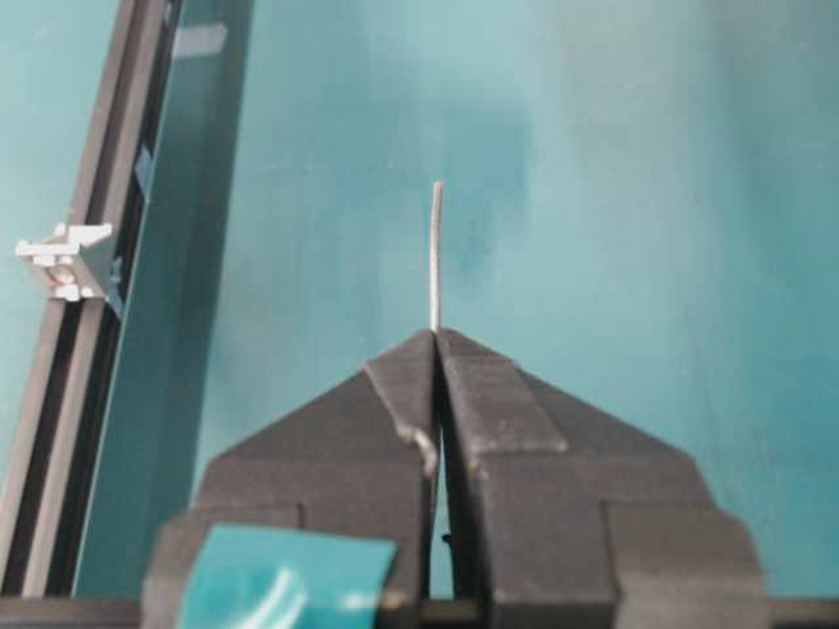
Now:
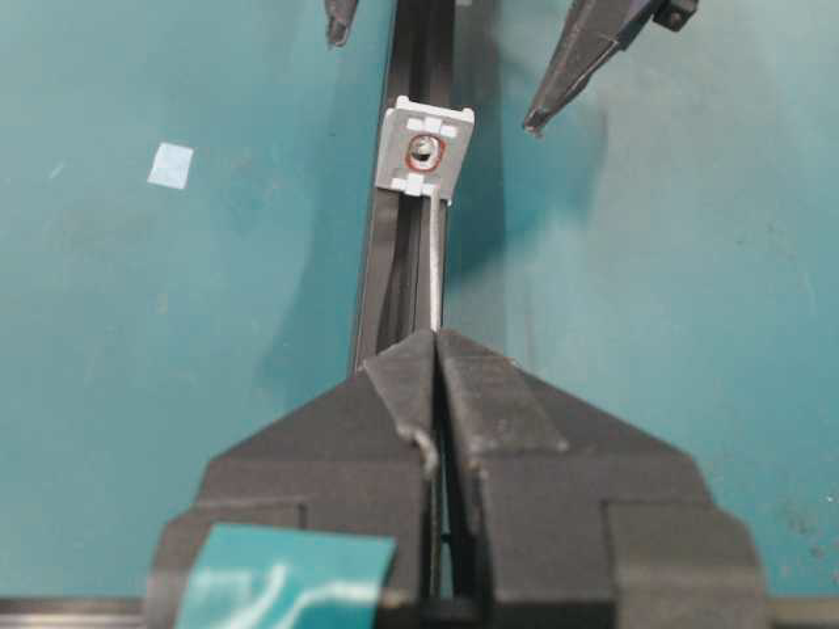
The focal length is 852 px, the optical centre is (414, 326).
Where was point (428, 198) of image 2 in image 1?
[90, 298]
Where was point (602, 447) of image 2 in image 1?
on the gripper
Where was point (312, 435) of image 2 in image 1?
on the gripper
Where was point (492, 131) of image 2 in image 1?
[220, 181]
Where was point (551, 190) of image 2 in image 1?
[266, 229]
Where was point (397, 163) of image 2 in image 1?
[48, 283]
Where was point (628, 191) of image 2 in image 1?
[339, 215]
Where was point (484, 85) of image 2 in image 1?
[220, 134]
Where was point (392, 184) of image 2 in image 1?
[55, 294]
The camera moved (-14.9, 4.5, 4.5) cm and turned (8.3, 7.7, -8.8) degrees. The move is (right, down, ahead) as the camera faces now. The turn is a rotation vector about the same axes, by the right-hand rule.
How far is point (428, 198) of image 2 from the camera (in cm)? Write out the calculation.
Match in image 1: (90, 298)
Lens distortion: small
Without the rotation = (90, 298) rotated by (-8.3, -7.7, 8.8) degrees = (-50, 362)
Parallax in x = -50 - 428 = -478 px
Pixels from centre = -50 - 414 = -464 px
Depth = (focal length × move right - pixels from centre × move ahead) / parallax = (852 × (-14.9) - (-464) × 4.5) / (-478) = (-12694.8 - (-2088)) / (-478) = -10606.8 / (-478) = 22.2 cm
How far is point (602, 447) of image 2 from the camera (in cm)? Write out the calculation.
Match in image 1: it moves with the camera, so can't triangulate
Depth ≈ 8.7 cm
